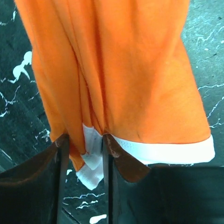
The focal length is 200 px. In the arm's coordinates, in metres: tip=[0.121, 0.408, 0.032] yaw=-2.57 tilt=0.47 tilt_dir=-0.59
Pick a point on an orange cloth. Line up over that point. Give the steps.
Orange cloth: at (122, 70)
Going straight down, the gripper lands at: (85, 137)
Error right in the image ≈ 0.024 m
Error up in the image ≈ 0.050 m
Image right, in the arm's axes = (cos(yaw), sin(yaw)) = (cos(-2.57), sin(-2.57)) = (-0.841, -0.541)
Image up, in the arm's axes = (-sin(yaw), cos(yaw)) = (0.541, -0.841)
Move = error right × image right + error up × image up = 0.024 × (-0.841, -0.541) + 0.050 × (0.541, -0.841) = (0.007, -0.055) m
Target = tip + move = (0.121, 0.408) + (0.007, -0.055) = (0.128, 0.353) m
Length of the move = √(0.007² + (-0.055)²) = 0.055 m
Lined up already (within 0.02 m)? 0.055 ≥ 0.02, so no
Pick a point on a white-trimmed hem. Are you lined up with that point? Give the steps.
White-trimmed hem: at (93, 156)
Going straight down, the gripper lands at: (85, 137)
Error right in the image ≈ 0.006 m
Error up in the image ≈ -0.016 m
Image right, in the arm's axes = (cos(yaw), sin(yaw)) = (cos(-2.57), sin(-2.57)) = (-0.841, -0.541)
Image up, in the arm's axes = (-sin(yaw), cos(yaw)) = (0.541, -0.841)
Move = error right × image right + error up × image up = 0.006 × (-0.841, -0.541) + (-0.016) × (0.541, -0.841) = (-0.014, 0.010) m
Target = tip + move = (0.121, 0.408) + (-0.014, 0.010) = (0.107, 0.418) m
Length of the move = √((-0.014)² + 0.010²) = 0.017 m
Lined up (within 0.02 m)? 0.017 < 0.02, so yes
